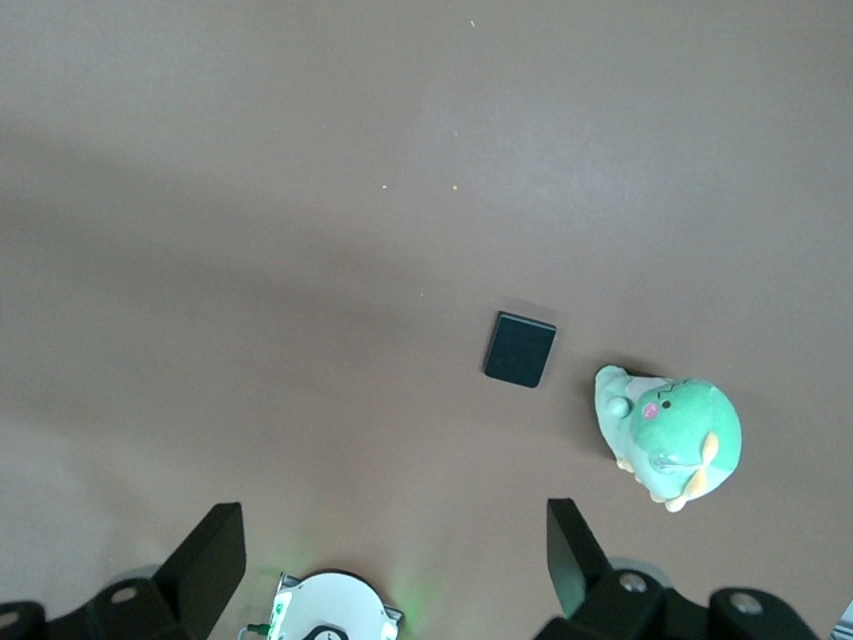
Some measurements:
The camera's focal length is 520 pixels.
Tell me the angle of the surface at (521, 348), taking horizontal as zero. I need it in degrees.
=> 1°
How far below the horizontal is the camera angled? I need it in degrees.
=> 75°
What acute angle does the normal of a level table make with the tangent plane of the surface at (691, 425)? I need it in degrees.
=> 54°
